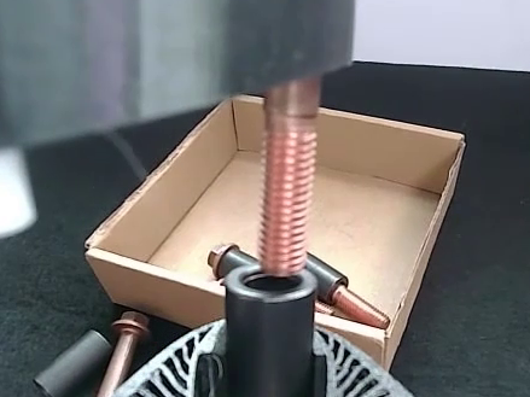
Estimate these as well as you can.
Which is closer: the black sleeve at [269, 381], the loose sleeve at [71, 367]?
the black sleeve
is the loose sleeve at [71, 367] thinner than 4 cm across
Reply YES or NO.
YES
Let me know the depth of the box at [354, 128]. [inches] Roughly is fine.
13 in
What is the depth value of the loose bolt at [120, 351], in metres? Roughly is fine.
0.27 m
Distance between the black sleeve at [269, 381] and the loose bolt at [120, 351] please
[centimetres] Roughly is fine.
18 cm
